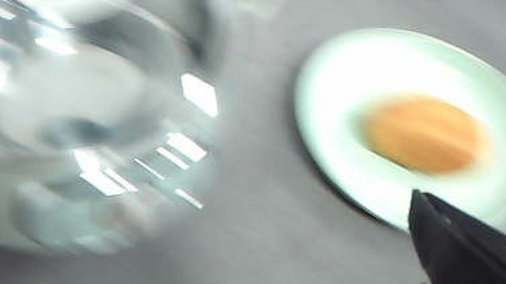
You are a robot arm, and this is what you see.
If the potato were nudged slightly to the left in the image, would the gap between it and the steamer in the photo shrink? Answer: Yes.
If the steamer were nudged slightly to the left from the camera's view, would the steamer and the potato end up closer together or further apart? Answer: Further apart.
